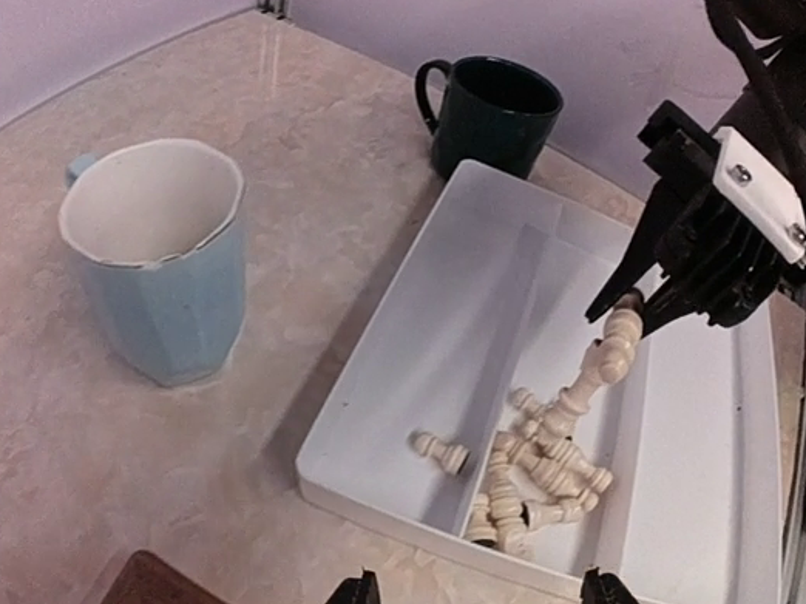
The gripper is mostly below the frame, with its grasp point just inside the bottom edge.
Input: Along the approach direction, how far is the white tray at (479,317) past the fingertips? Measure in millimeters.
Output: 255 millimeters.
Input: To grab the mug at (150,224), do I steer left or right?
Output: Left.
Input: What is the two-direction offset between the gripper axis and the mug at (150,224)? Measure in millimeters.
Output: Left by 159 millimeters / up by 31 millimeters.
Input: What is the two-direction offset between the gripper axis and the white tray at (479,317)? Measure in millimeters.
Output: Right by 4 millimeters / down by 59 millimeters.
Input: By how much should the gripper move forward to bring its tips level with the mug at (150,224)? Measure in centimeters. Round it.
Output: 17 centimeters.
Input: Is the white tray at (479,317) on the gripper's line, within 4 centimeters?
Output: No.
